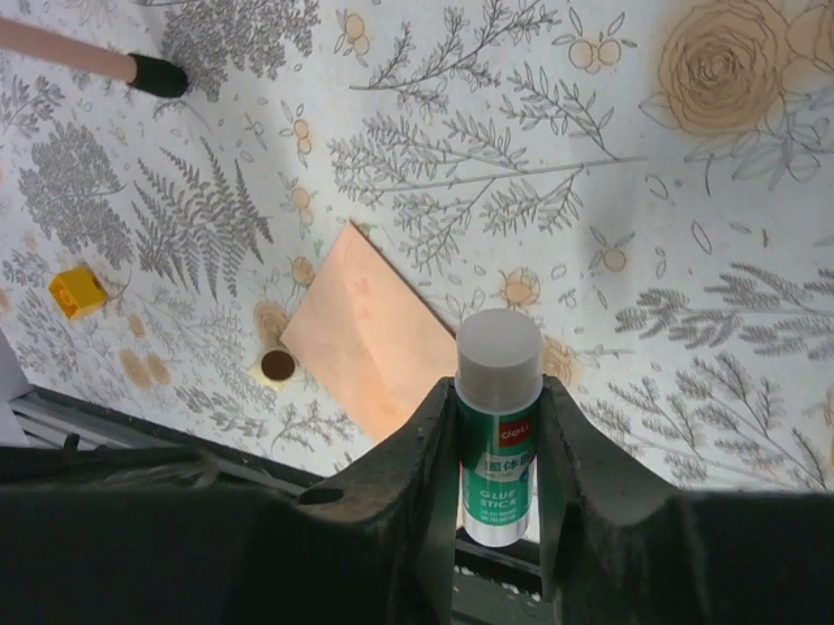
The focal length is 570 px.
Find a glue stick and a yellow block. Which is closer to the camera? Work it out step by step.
Glue stick: pixel (498, 378), depth ≈ 11.6 cm
Yellow block: pixel (76, 289), depth ≈ 43.5 cm
Depths: 11.6 < 43.5
Answer: glue stick
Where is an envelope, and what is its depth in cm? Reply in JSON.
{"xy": [368, 339], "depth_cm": 30.9}
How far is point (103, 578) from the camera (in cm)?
3.0
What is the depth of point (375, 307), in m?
0.29
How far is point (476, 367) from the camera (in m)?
0.12
